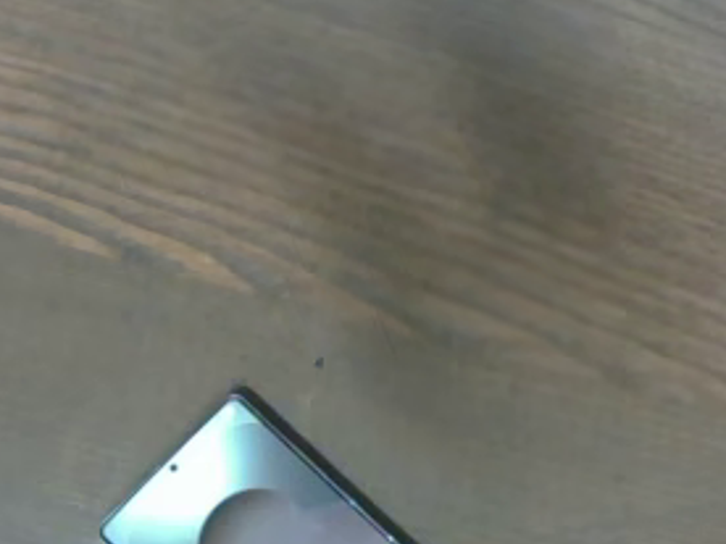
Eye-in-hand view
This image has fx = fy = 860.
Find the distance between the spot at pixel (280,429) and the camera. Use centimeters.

about 36.7 cm

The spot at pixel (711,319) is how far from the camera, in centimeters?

about 39.1 cm

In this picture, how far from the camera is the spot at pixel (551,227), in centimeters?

about 40.1 cm

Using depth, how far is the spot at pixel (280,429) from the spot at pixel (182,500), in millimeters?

about 48 mm

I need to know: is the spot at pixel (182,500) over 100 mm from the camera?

yep

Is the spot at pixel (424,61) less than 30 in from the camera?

yep

